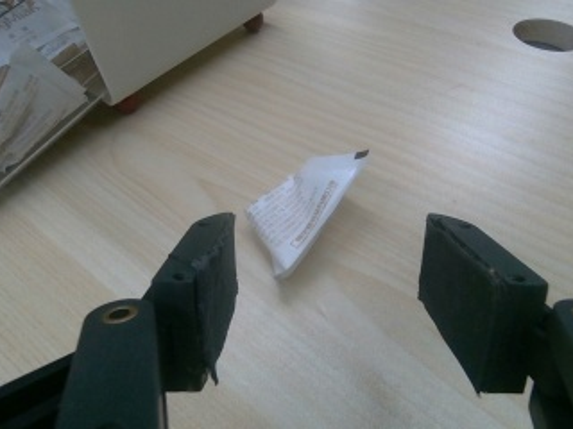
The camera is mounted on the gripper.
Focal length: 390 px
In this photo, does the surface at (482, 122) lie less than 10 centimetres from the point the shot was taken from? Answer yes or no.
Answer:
no
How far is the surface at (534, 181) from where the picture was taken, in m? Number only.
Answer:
0.197
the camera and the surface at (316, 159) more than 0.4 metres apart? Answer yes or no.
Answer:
no
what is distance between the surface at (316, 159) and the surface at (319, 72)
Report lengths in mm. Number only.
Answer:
100
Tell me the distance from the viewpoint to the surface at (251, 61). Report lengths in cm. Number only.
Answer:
27.8
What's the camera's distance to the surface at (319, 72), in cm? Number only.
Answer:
26.6
